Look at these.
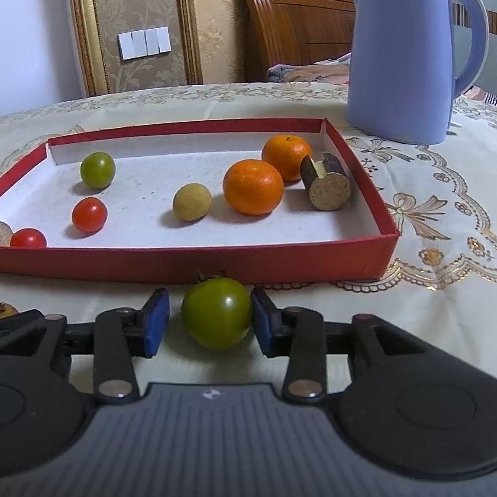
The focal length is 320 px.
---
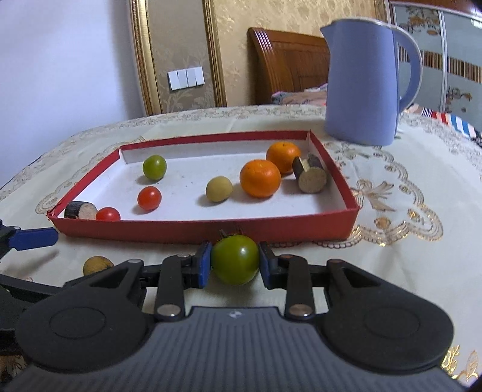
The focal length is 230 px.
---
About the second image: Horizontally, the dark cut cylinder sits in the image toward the left.
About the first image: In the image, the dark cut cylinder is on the right.
